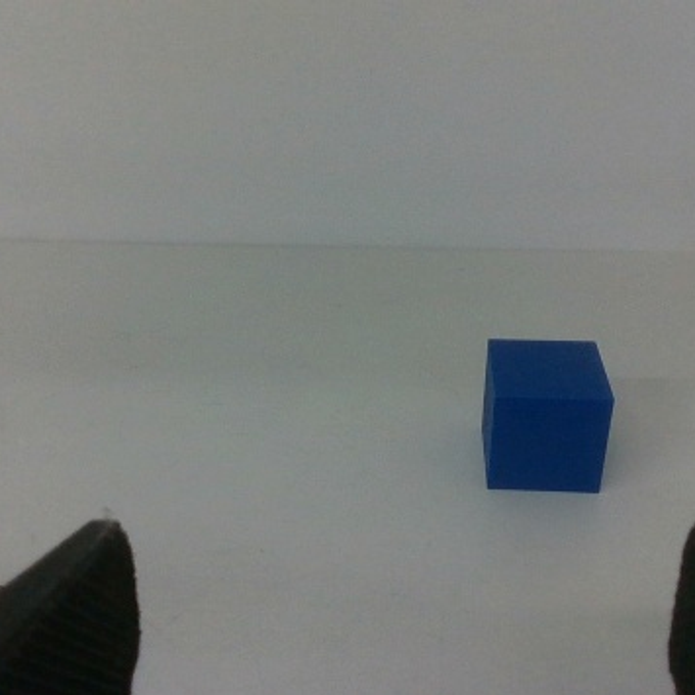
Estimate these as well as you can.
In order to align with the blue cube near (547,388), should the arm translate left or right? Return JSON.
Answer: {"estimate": "right"}
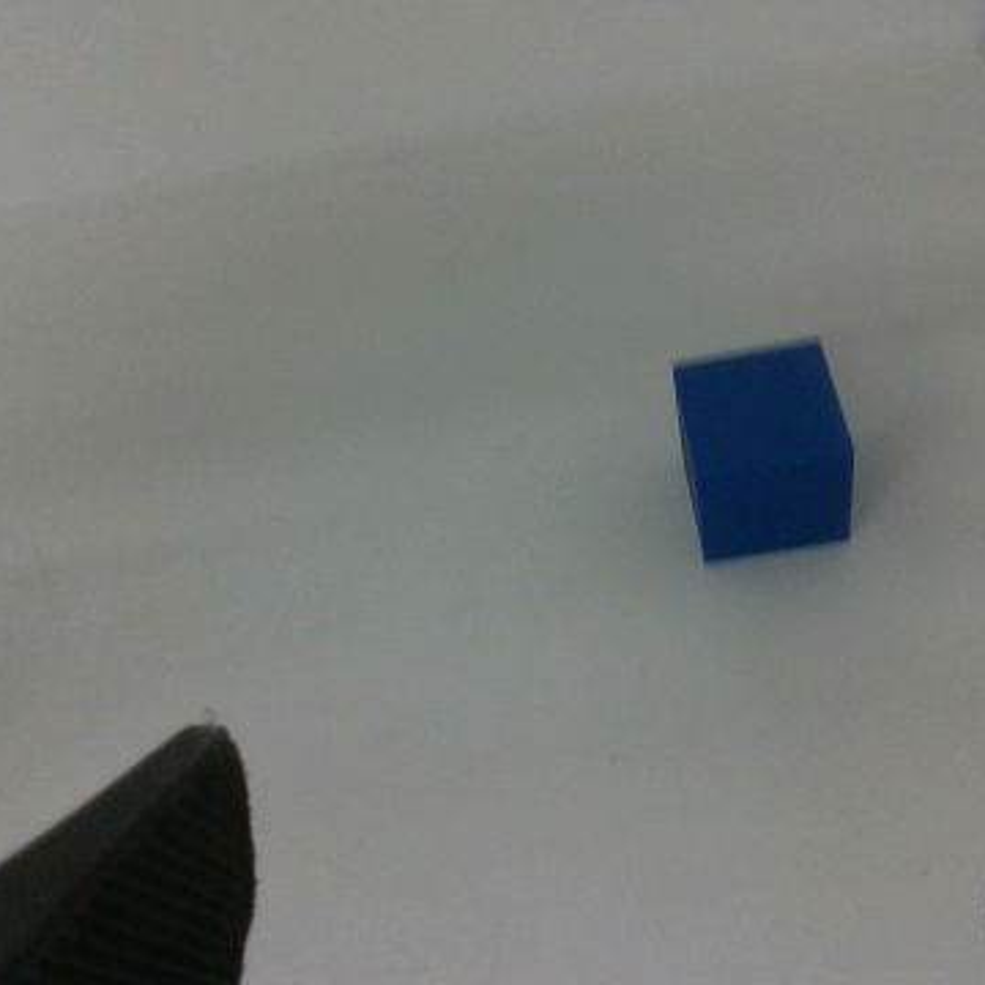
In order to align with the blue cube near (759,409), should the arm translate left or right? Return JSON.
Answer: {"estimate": "right"}
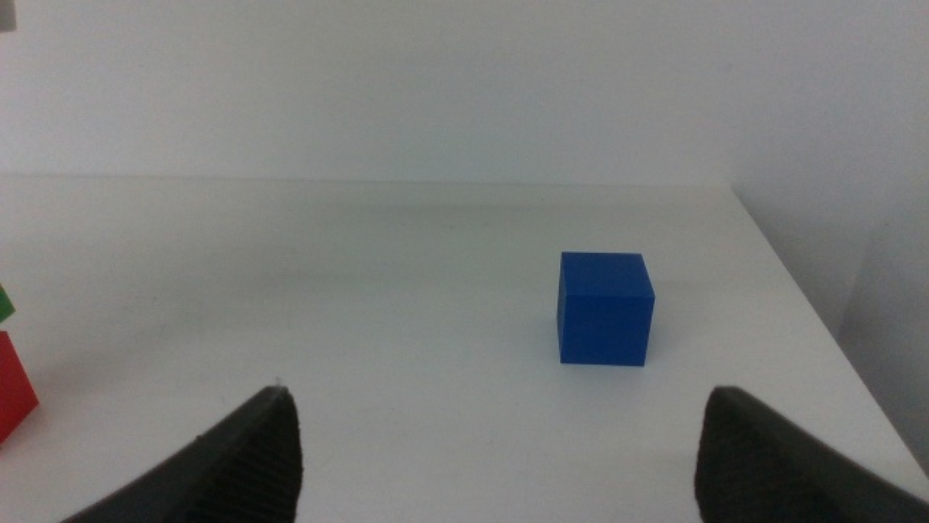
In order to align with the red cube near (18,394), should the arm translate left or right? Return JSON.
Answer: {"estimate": "left"}
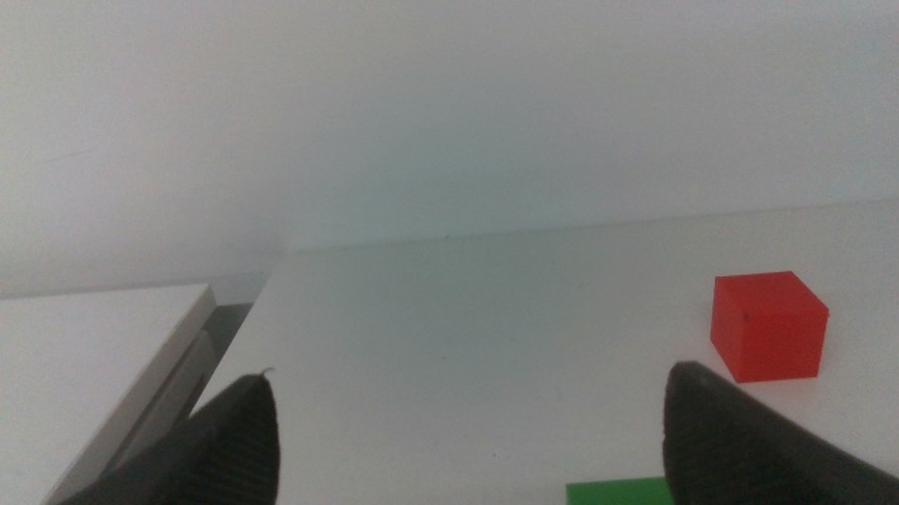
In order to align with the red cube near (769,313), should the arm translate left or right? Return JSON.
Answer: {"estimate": "right"}
